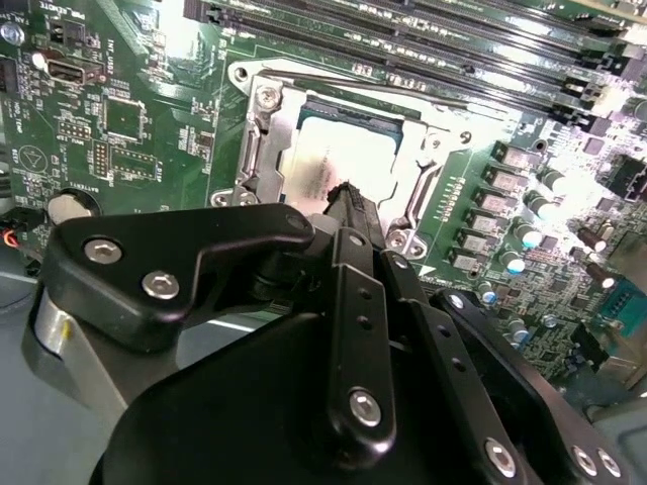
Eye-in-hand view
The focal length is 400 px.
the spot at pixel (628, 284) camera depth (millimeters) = 194
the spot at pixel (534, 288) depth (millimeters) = 202
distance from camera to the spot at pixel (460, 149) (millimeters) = 168
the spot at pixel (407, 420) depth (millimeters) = 75
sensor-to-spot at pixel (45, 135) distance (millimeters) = 173
